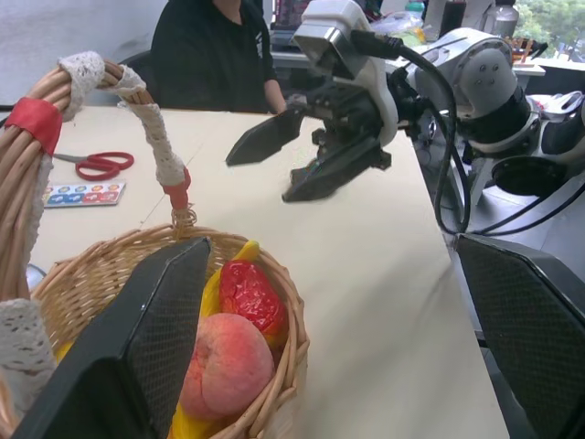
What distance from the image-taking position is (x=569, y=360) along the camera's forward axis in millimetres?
61

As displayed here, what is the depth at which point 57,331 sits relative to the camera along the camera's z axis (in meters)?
0.256

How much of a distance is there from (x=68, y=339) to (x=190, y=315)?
0.788 ft

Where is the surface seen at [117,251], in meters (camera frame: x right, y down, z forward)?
(-0.142, 0.025, 0.292)

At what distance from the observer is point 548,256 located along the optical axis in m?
0.074

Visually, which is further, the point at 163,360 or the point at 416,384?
the point at 416,384

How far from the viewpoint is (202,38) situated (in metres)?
0.930

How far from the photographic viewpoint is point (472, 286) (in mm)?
94

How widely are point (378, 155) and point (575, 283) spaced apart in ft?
0.658

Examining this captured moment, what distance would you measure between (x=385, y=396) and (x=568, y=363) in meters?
0.258

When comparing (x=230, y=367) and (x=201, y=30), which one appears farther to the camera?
(x=201, y=30)

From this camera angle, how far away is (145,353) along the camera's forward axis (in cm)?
6.1

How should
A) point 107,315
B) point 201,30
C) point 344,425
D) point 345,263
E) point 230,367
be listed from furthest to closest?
point 201,30, point 345,263, point 344,425, point 230,367, point 107,315

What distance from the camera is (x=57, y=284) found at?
254 millimetres

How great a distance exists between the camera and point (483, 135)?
32.8 cm

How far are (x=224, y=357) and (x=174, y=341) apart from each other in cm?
13.6

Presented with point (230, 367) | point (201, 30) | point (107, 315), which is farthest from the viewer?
point (201, 30)

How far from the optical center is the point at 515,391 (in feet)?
0.246

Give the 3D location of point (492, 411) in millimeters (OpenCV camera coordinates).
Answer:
(160, 152, 284)

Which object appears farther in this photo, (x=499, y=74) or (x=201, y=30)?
(x=201, y=30)

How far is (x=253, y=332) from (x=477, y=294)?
151 mm

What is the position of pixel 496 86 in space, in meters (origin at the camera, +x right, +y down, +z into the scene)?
(0.168, -0.111, 0.292)

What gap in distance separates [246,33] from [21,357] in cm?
100.6
